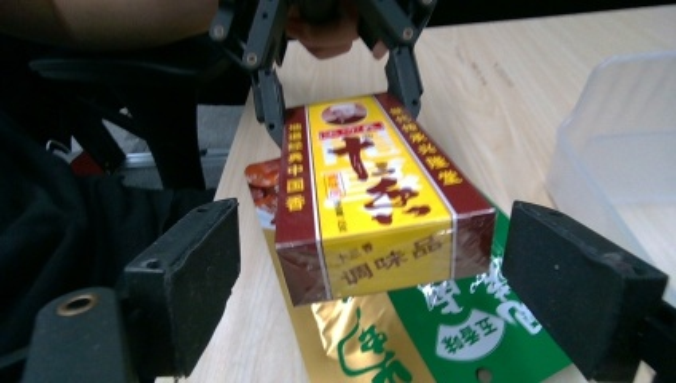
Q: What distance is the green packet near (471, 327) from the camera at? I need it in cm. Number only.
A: 18.7
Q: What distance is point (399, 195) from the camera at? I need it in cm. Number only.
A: 11.1
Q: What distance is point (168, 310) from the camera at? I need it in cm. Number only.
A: 6.3
